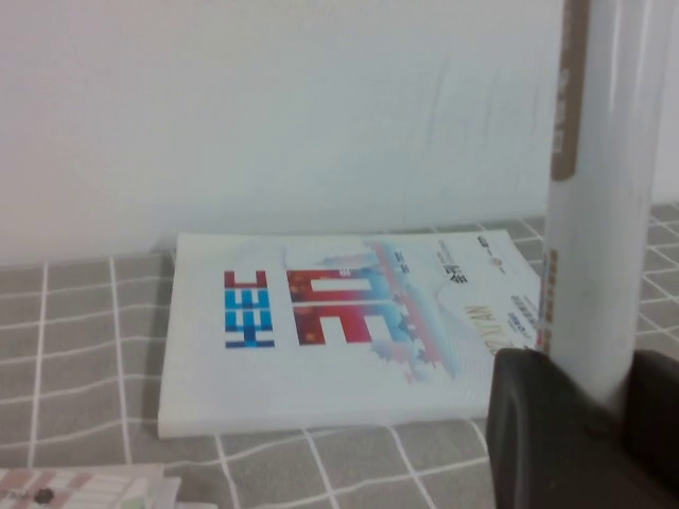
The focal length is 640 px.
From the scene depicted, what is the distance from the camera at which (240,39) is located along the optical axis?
492 millimetres

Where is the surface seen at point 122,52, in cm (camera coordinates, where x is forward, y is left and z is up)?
(47.0, 15.2, 15.3)

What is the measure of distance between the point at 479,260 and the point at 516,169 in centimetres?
13.7

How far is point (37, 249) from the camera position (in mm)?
522

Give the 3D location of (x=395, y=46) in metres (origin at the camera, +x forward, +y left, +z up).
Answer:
(0.532, -0.051, 0.179)

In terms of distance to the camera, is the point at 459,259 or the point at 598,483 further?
the point at 459,259

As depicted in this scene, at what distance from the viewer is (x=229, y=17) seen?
0.48m

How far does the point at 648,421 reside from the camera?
0.346 feet

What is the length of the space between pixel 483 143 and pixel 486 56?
3.15 inches

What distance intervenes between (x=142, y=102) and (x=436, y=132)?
0.26 metres

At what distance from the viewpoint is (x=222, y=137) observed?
525 millimetres

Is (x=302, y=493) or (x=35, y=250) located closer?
(x=302, y=493)

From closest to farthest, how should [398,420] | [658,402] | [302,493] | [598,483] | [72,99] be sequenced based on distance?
1. [598,483]
2. [658,402]
3. [302,493]
4. [398,420]
5. [72,99]

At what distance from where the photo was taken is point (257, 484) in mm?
334

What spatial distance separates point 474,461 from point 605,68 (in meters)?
0.29

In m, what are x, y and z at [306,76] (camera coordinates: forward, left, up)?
(0.522, 0.022, 0.151)

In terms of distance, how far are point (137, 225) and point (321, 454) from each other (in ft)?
0.92

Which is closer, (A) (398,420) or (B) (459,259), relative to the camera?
(A) (398,420)

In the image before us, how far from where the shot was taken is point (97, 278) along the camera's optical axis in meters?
0.50

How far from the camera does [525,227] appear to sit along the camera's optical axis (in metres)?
0.63

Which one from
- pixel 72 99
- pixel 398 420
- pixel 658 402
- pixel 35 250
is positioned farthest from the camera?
pixel 35 250

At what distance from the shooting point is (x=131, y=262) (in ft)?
1.72

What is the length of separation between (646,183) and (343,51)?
44.9 cm
